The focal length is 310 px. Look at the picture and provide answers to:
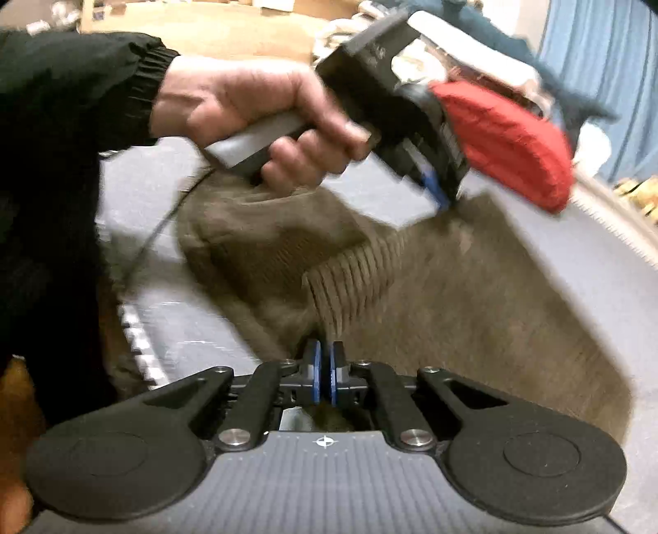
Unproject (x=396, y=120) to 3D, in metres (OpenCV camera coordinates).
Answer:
(0.048, -0.114, 0.196)

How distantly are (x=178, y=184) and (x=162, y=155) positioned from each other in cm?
15.4

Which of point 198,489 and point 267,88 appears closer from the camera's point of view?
point 198,489

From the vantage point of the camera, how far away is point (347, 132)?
0.648ft

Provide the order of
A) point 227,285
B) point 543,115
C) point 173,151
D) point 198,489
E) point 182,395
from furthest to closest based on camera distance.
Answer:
point 543,115, point 173,151, point 227,285, point 182,395, point 198,489

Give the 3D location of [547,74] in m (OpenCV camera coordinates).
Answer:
(0.756, -0.715, 0.686)

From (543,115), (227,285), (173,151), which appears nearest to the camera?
(227,285)

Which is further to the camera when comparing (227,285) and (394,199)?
(394,199)

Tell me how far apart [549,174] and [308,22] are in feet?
3.709

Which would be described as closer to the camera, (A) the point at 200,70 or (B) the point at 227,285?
(A) the point at 200,70

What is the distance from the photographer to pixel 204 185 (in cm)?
38.5

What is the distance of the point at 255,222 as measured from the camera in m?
0.339

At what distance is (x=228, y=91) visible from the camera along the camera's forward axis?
0.600 feet

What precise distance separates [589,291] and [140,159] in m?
0.912

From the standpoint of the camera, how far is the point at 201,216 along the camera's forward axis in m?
0.335

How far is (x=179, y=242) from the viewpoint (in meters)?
0.310

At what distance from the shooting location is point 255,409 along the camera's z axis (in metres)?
0.069

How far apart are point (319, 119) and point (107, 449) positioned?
217 mm

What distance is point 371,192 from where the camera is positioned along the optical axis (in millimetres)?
593

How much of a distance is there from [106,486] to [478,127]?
1.018m

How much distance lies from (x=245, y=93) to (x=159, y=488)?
225mm

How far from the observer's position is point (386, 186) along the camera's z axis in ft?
2.078

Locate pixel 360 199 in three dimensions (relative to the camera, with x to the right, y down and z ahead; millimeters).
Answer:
(57, -149, 560)
